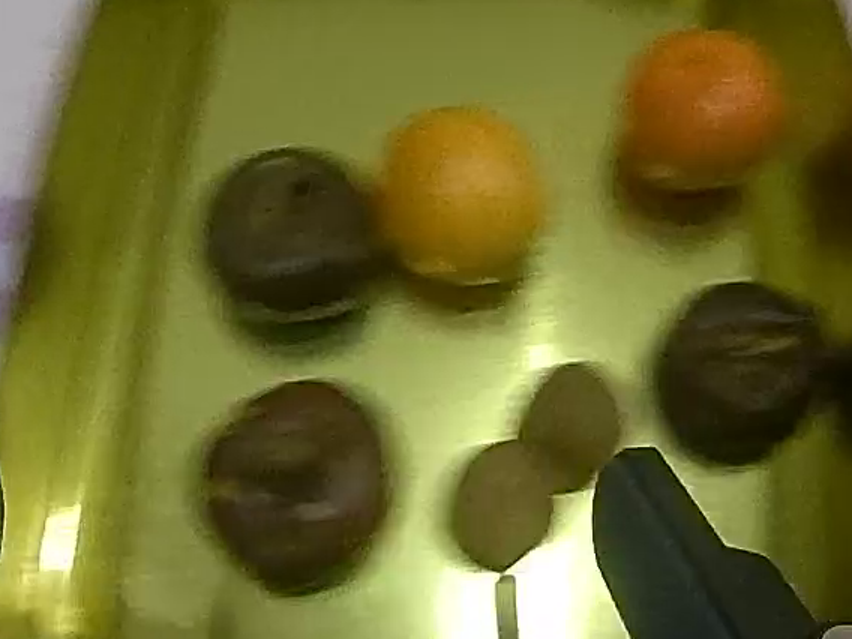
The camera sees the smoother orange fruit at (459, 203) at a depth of 19 centimeters.
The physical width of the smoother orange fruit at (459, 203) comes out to 4 centimeters.
